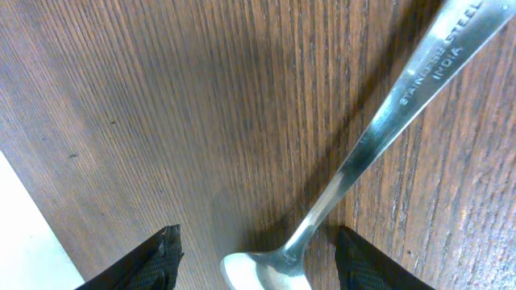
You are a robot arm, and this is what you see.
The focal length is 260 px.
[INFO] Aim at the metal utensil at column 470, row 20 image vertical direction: up
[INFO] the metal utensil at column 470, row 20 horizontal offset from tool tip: 4.5 cm to the right
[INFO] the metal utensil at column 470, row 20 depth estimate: 5.4 cm
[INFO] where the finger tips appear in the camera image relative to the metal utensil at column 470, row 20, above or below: below
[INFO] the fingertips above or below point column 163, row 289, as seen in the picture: above
